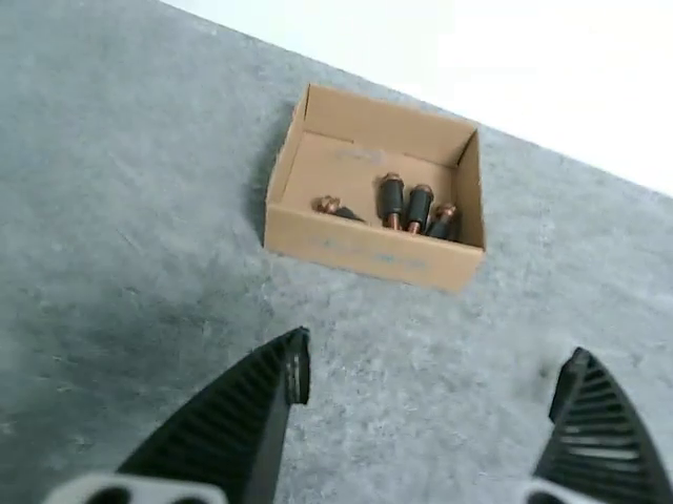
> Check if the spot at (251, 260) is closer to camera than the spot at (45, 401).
no
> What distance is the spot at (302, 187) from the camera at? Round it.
15 inches
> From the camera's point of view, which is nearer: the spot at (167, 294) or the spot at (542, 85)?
the spot at (167, 294)
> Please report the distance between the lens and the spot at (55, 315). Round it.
12 inches
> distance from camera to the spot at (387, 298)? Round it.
14 inches
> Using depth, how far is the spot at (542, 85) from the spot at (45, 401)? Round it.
20 inches
